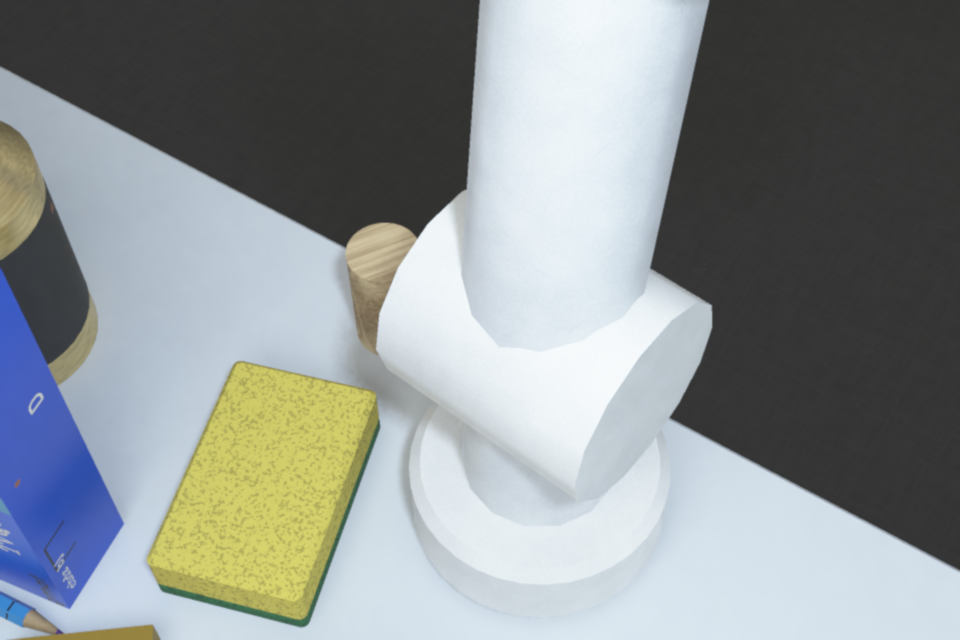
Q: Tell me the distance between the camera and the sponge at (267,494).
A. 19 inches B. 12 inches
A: A
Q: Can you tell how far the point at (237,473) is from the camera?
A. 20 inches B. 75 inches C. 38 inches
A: A
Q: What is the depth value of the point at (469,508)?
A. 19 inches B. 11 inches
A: A
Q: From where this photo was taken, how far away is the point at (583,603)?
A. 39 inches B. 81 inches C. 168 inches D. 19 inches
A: D
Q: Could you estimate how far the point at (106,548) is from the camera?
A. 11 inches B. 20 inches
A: B
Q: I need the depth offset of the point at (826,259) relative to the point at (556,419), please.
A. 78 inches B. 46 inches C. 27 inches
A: B
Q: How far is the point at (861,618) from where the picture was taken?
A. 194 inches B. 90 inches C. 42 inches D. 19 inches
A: D
